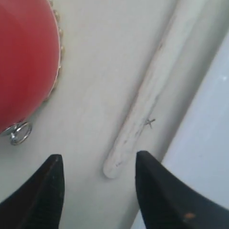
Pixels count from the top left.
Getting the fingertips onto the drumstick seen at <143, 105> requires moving 3.2 cm to the right, 1.8 cm up and 5.0 cm forward.
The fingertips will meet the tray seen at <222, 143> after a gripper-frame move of 7.7 cm to the right, 0.1 cm up and 2.7 cm forward.
